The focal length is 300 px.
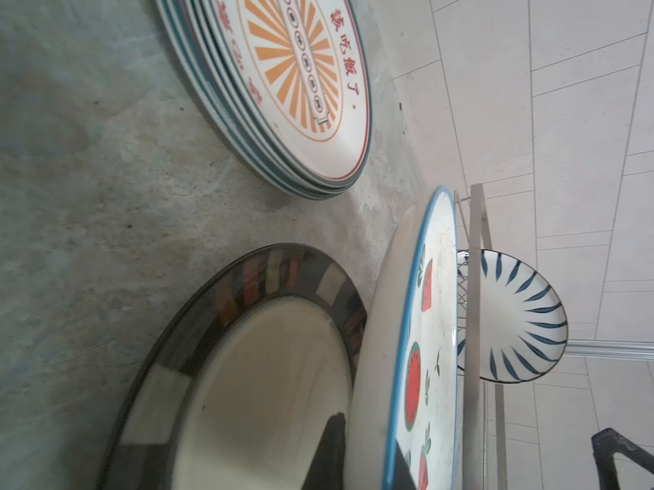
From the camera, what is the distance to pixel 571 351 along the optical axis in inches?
31.03

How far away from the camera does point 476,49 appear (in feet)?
1.49

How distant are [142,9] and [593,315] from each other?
1.01 m

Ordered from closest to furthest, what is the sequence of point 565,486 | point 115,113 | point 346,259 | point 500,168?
point 115,113 < point 346,259 < point 500,168 < point 565,486

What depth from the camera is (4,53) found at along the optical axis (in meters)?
0.12

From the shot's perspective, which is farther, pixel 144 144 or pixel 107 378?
pixel 144 144

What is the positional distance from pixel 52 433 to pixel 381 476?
125 mm

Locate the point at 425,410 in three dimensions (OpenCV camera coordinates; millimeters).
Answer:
(57, 89, 162)

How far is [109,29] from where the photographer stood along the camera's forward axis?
0.478 ft

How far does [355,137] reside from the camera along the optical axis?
263mm

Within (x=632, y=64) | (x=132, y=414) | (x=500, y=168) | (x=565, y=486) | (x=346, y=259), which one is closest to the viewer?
(x=132, y=414)

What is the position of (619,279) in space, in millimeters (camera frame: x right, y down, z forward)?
(670, 73, 621)

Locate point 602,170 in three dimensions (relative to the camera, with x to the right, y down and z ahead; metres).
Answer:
(0.493, -0.124, 0.497)

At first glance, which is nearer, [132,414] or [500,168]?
[132,414]

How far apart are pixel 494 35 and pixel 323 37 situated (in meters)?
0.34

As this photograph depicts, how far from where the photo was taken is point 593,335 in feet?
2.49

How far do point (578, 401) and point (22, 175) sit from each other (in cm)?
106.9

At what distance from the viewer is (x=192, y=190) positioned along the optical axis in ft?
0.56

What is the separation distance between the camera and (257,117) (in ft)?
0.51

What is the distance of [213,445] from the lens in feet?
0.50

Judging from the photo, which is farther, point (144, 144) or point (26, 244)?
point (144, 144)

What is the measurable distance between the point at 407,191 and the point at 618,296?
24.38 inches

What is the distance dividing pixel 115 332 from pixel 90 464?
0.05 m
